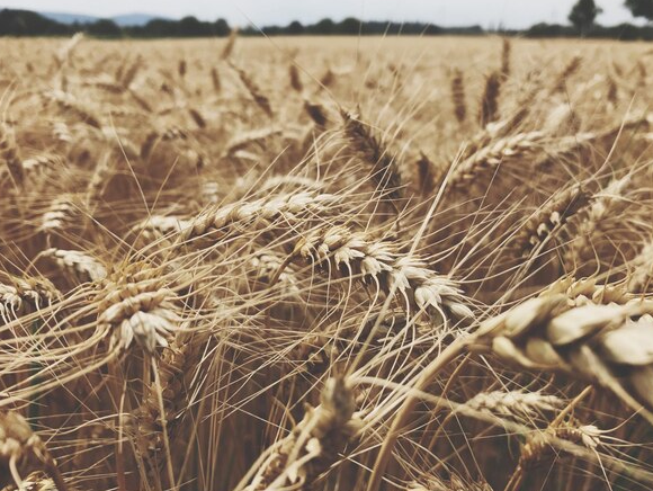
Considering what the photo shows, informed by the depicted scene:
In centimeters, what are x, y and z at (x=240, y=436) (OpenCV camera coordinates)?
(-21, 47, 147)

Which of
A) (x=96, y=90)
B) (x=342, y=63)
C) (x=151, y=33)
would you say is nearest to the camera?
(x=96, y=90)

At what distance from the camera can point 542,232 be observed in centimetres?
146

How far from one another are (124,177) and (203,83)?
443 centimetres

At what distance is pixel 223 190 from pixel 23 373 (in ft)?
2.71

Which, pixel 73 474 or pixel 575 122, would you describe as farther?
pixel 575 122

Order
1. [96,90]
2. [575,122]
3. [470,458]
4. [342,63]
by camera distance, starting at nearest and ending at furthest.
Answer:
1. [470,458]
2. [575,122]
3. [96,90]
4. [342,63]

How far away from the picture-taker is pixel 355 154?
168cm

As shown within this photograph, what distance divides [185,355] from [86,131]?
237 cm

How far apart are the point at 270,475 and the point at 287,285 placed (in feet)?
1.86

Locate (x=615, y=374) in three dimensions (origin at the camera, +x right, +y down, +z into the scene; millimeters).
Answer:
(294, 131, 609)

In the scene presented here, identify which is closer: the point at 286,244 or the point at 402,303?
the point at 402,303

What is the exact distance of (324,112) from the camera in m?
2.15

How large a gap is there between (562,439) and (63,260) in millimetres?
1034

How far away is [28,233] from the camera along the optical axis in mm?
2062

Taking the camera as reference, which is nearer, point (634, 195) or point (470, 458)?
point (470, 458)

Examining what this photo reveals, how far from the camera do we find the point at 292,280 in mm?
1298

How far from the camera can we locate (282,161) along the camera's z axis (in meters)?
2.88

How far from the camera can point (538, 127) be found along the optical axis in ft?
8.55

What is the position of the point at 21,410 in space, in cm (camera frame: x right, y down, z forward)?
(-69, 37, 136)

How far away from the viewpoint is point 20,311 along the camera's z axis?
48.5 inches

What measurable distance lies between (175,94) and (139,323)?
3951 mm

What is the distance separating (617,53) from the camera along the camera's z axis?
11447 millimetres
